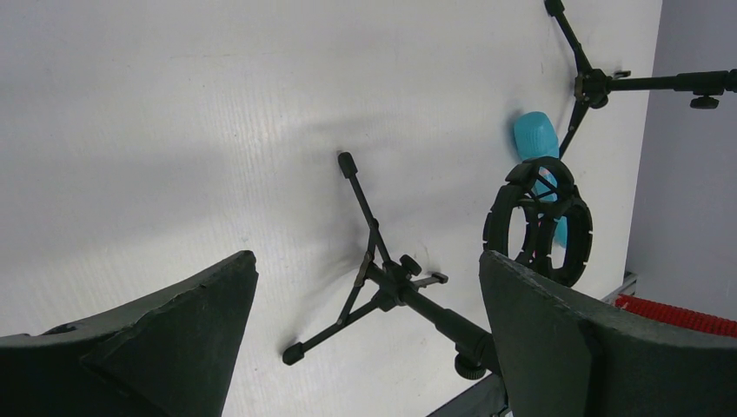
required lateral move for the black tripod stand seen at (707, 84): Right
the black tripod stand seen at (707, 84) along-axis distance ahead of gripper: 10.3 in
